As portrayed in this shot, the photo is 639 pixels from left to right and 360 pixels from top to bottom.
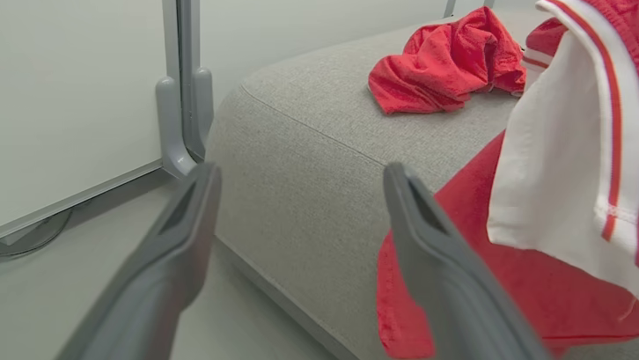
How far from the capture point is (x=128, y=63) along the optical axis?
67.3 centimetres

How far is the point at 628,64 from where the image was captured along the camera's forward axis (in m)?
0.182

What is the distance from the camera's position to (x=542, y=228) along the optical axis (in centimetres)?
23.1

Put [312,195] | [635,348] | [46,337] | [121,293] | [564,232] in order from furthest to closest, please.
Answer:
[46,337] > [312,195] > [635,348] > [564,232] > [121,293]

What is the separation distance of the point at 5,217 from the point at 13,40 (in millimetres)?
268

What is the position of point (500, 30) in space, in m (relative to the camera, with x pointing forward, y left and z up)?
(0.441, -0.191, 0.158)

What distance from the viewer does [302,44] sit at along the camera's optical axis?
97.6cm

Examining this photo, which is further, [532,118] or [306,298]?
[306,298]

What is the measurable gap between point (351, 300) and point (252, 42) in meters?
0.594

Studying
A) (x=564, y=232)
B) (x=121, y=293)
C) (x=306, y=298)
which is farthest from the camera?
(x=306, y=298)

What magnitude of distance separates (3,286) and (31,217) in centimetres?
10.7

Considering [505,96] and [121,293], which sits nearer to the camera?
[121,293]

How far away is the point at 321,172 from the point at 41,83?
439 mm

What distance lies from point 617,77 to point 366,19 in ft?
3.361

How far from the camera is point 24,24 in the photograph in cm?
53.3

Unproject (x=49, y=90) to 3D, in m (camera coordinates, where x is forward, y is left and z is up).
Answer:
(0.598, 0.385, 0.128)

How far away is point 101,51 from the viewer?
63.0 centimetres

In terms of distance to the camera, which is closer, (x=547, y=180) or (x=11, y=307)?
(x=547, y=180)

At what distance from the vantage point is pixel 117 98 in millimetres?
687

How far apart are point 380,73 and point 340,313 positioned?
262 mm

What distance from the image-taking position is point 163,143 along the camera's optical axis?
31.68 inches

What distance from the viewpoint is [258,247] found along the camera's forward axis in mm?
545

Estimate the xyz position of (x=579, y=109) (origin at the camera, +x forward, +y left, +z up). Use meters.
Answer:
(0.208, -0.128, 0.035)
